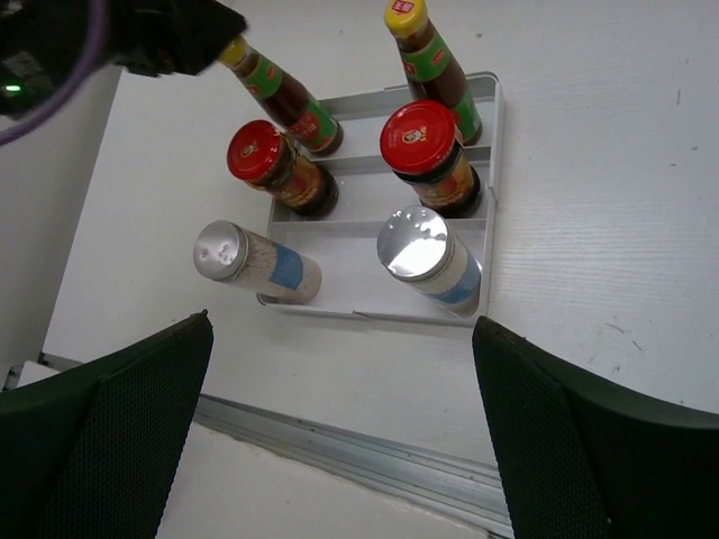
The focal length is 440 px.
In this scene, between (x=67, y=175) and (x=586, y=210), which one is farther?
(x=67, y=175)

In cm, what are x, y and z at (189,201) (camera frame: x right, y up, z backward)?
(-26.5, 11.6, -68.2)

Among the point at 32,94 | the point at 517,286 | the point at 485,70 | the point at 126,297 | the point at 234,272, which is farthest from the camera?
the point at 126,297

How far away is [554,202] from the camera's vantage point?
0.441m

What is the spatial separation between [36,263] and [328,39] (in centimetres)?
65.3

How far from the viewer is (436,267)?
32.0 centimetres

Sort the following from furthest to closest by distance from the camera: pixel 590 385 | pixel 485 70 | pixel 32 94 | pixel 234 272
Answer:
pixel 485 70, pixel 234 272, pixel 32 94, pixel 590 385

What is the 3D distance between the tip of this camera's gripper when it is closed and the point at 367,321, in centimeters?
35.6

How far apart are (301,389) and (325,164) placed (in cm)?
27.5

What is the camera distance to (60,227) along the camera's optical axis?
2.699 ft

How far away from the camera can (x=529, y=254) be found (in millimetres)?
440

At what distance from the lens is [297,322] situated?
0.546 m

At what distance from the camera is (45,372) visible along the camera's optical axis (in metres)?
0.732

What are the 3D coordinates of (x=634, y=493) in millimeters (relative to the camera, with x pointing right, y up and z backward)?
(40, -31, -63)

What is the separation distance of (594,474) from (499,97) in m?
0.452

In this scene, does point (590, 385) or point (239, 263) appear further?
point (239, 263)

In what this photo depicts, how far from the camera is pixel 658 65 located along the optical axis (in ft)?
1.401

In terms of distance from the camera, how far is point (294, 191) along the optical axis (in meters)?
0.487

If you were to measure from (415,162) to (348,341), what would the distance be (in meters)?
0.231

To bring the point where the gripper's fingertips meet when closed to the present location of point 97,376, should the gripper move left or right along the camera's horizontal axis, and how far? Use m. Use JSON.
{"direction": "left", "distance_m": 0.048}

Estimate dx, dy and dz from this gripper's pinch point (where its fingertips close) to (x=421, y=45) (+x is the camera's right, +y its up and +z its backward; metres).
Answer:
(0.056, 0.202, -0.202)

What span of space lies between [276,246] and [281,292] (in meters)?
0.053

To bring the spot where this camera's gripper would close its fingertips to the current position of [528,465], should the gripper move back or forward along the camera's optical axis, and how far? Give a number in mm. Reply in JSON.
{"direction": "back", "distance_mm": 50}

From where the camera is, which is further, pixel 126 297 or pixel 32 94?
pixel 126 297

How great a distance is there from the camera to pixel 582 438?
7.6 cm

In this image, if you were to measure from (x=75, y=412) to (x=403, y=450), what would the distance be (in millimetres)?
417

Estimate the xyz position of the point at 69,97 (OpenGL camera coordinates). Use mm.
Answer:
(-214, 132, -321)
